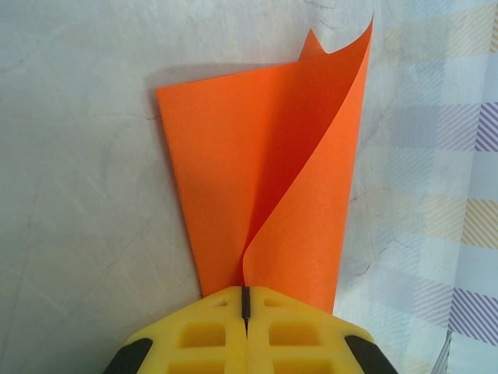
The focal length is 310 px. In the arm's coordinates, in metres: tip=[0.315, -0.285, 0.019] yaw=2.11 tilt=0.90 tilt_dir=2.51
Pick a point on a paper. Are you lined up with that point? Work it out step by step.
Paper: pixel (264, 195)
Going straight down, the gripper lands at: (236, 299)
Offset right in the image ≈ 0.005 m
Offset up in the image ≈ 0.033 m
Image right, in the arm's axes = (cos(yaw), sin(yaw)) = (cos(2.11), sin(2.11)) = (-0.513, 0.858)
Image up, in the arm's axes = (-sin(yaw), cos(yaw)) = (-0.858, -0.513)
Move = offset right × image right + offset up × image up = 0.005 × (-0.513, 0.858) + 0.033 × (-0.858, -0.513) = (-0.031, -0.013) m
Goal = tip + move = (0.315, -0.285) + (-0.031, -0.013) = (0.284, -0.298) m
Distance to move = √((-0.031)² + (-0.013)²) = 0.034 m
Lined up (within 0.02 m)? 0.034 ≥ 0.02, so no
